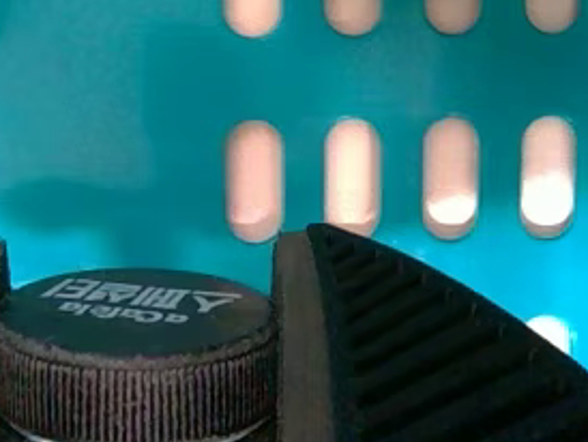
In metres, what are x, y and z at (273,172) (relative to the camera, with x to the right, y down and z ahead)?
(-0.004, -0.009, 0.157)

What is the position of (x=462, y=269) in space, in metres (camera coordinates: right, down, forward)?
(0.031, 0.009, 0.164)

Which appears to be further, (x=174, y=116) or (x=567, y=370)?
(x=174, y=116)

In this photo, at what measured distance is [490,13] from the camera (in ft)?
0.511

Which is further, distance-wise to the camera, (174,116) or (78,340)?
(174,116)

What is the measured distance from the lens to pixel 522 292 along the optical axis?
0.165 metres

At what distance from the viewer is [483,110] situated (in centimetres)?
15.9

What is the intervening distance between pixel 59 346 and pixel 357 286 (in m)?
0.039

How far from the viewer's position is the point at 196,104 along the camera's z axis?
154 millimetres

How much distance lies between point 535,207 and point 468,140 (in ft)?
0.058

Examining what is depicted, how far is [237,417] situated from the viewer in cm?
10.4

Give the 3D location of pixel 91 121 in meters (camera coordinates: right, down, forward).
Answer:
(-0.038, -0.019, 0.153)

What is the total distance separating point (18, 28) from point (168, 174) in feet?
0.127

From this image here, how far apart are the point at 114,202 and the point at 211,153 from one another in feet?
0.067

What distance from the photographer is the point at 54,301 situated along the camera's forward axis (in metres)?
0.114

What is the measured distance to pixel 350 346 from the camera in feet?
0.331

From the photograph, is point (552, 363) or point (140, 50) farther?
point (140, 50)

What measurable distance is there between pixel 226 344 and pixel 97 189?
0.205 ft

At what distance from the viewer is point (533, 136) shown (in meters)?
0.160

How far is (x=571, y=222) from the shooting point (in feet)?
0.535
